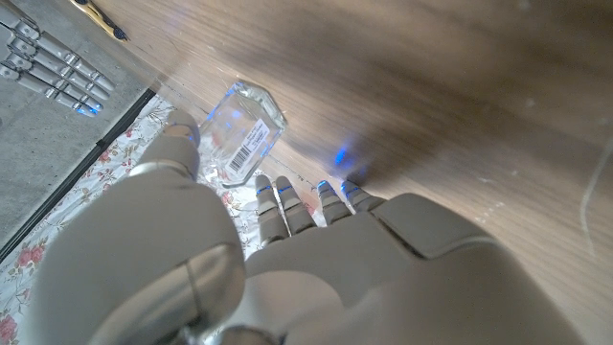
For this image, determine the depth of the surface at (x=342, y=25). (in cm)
7.0 cm.
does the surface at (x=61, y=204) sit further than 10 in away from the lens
Yes.
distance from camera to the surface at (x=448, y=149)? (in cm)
8.4 cm.
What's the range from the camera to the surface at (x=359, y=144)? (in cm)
12.7 cm.
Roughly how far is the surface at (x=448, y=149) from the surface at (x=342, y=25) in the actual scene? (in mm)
59 mm.
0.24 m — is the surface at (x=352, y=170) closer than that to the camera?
Yes.
